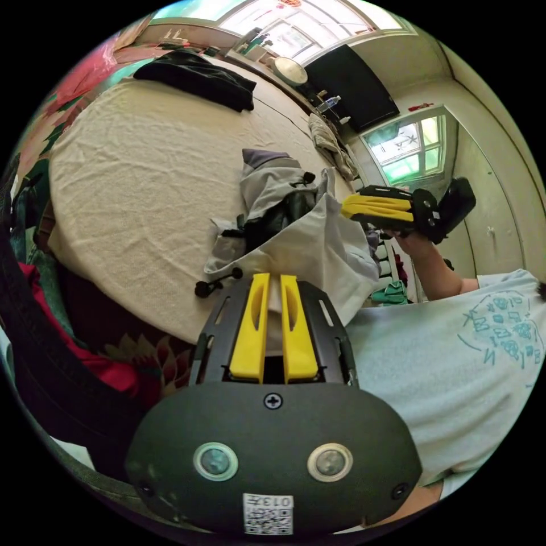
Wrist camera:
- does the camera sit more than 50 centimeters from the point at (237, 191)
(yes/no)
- no
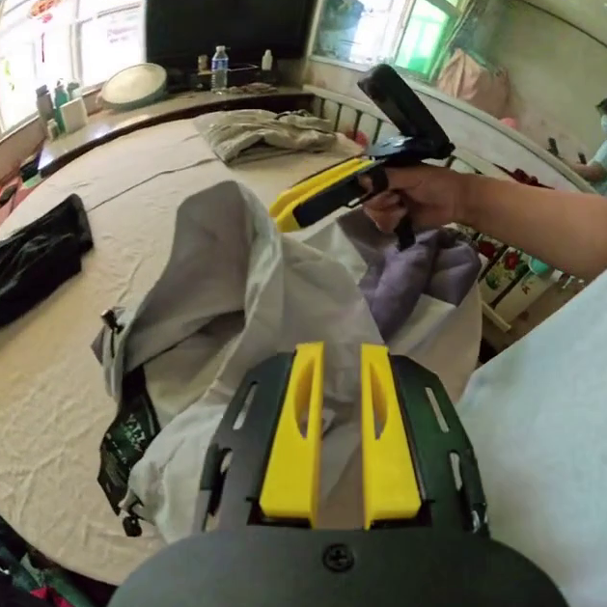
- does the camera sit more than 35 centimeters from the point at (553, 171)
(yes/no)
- yes
